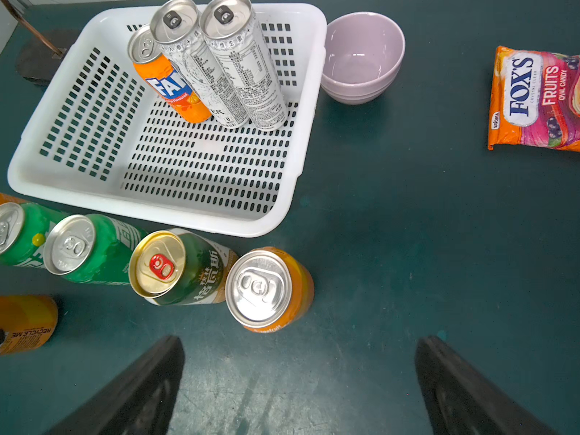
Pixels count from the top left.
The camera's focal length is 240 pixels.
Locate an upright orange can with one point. (14,319)
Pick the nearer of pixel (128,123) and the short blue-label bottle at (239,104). no short blue-label bottle visible
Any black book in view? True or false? false
